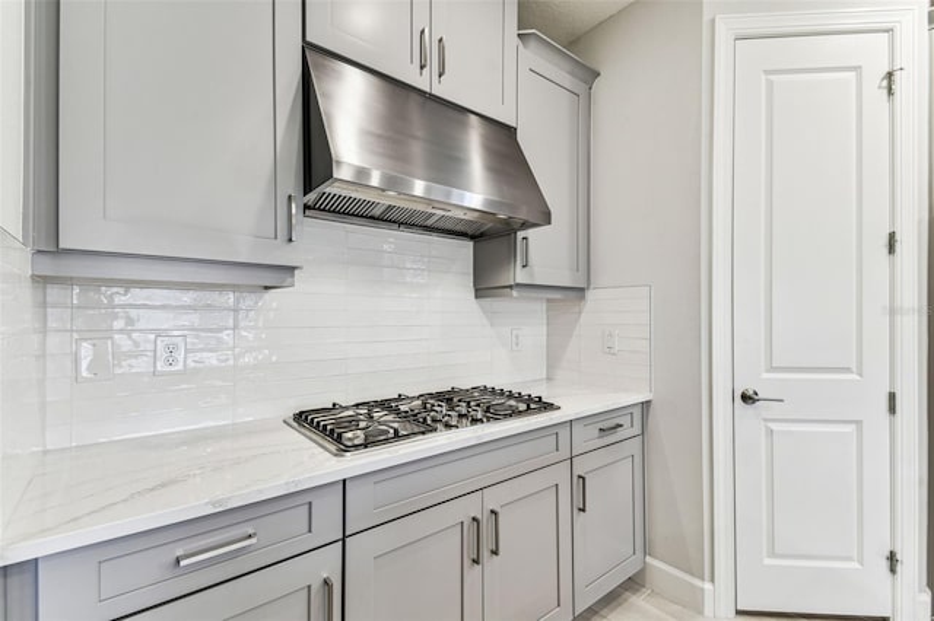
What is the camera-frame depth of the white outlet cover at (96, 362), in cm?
128.8
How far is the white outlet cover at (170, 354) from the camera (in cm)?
141.0
